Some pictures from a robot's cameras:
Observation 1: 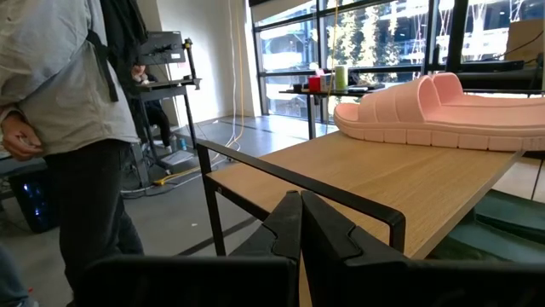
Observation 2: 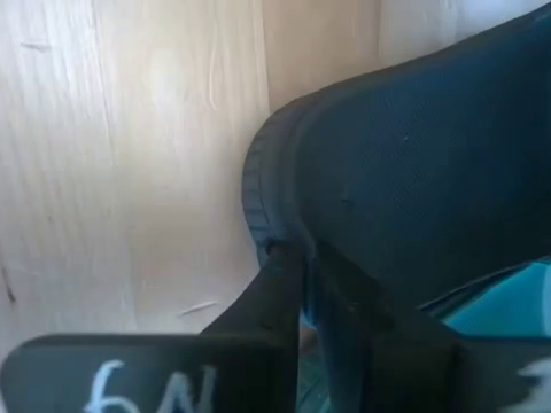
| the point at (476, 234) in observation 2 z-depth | 6.6 inches. |
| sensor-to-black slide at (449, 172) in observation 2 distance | 6.2 inches. |
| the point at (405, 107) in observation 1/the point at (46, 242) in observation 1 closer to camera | The point at (405, 107) in observation 1. |
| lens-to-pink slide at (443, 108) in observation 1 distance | 12.7 inches. |
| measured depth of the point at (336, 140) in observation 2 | 5.0 inches. |
